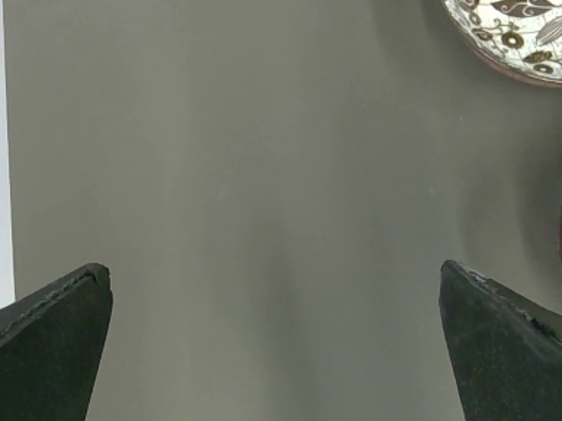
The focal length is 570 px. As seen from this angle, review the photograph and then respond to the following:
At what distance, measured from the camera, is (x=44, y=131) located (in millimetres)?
351

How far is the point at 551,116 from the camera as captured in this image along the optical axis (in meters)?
0.280

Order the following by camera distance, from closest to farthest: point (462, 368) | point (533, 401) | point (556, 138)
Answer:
point (533, 401) < point (462, 368) < point (556, 138)

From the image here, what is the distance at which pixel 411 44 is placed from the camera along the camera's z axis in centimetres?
30.1

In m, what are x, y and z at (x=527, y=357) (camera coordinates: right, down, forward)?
(0.042, 0.025, 0.097)

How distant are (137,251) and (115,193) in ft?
0.124

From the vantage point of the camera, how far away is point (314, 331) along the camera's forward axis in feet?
0.967

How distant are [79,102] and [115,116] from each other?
0.028m

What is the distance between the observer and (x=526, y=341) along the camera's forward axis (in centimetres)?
9.7

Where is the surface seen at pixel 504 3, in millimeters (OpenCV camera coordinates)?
(112, -104, 285)

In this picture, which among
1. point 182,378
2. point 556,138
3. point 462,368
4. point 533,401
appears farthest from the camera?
point 182,378

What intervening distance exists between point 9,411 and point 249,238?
0.219 m

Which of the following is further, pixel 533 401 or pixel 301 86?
pixel 301 86

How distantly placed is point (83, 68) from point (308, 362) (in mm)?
223

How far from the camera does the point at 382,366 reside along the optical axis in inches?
11.19

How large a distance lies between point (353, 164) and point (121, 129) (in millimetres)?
141

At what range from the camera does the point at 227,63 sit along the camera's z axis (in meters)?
0.326

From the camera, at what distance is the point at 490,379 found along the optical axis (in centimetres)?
11.5

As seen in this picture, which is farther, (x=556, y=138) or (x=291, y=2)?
(x=291, y=2)

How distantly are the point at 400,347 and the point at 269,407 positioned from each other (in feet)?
0.244

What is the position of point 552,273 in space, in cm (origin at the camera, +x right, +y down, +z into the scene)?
(12.9, 3.0, 27.1)

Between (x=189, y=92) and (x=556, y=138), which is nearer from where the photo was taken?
(x=556, y=138)

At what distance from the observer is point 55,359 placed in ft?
0.369
